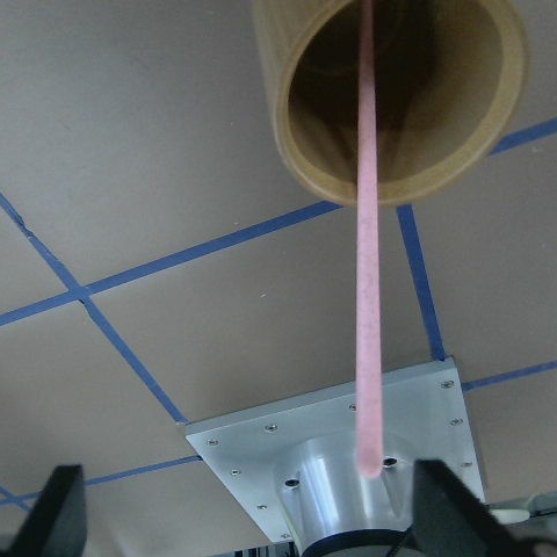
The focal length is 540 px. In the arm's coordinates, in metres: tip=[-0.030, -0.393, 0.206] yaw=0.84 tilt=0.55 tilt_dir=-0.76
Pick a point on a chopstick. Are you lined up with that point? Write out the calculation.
Chopstick: at (368, 254)
Spot straight below the gripper: (227, 155)
Gap right in the picture: about 0.042 m
Gap up in the picture: about 0.040 m, ignoring height (the point only appears below the landing spot because of the viewpoint)
Picture right, in the arm's axes = (cos(yaw), sin(yaw)) = (cos(0.84), sin(0.84)) = (0.667, 0.745)
Picture up, in the arm's axes = (-sin(yaw), cos(yaw)) = (-0.745, 0.667)
Move = gap right * picture right + gap up * picture up = 0.042 * (0.667, 0.745) + 0.040 * (-0.745, 0.667) = (-0.002, 0.058) m
Goal = tip + move = (-0.030, -0.393) + (-0.002, 0.058) = (-0.032, -0.335) m
Length of the move = sqrt((-0.002)^2 + 0.058^2) = 0.058 m
Lined up (within 0.02 m)? 0.058 >= 0.02, so no
